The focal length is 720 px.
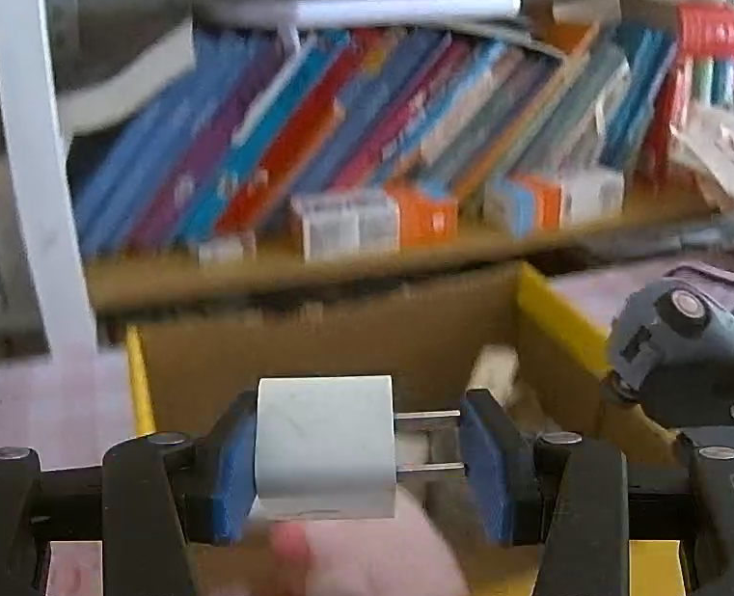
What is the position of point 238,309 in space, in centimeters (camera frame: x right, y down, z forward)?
(-12.3, 1.2, 68.7)

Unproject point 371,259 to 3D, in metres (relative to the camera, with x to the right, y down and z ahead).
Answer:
(0.004, -0.033, 0.634)

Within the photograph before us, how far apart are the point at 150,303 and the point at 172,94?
17.8 centimetres

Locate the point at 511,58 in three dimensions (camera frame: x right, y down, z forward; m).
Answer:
(0.141, -0.231, 0.662)

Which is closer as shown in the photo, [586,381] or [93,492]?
[93,492]

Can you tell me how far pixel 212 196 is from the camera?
2.056ft

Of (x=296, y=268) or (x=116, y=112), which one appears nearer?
(x=116, y=112)

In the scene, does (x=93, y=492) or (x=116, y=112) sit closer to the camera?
(x=93, y=492)

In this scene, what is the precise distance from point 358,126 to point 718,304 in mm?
486

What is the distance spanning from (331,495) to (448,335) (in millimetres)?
303

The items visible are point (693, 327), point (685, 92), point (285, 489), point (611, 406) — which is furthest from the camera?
point (685, 92)

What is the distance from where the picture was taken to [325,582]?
287 millimetres

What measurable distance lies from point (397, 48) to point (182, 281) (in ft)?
0.921

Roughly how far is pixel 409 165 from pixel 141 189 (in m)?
0.251

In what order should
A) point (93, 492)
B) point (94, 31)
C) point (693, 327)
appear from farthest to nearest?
point (94, 31) → point (693, 327) → point (93, 492)

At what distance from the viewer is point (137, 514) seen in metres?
0.081

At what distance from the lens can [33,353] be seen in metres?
0.578

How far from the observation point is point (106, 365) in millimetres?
544

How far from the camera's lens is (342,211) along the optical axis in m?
0.618

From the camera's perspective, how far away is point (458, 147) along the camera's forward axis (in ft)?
2.245

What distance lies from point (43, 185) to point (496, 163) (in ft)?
1.399

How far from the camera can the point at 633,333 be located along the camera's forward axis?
19.8 cm

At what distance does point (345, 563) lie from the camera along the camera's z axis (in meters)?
0.291
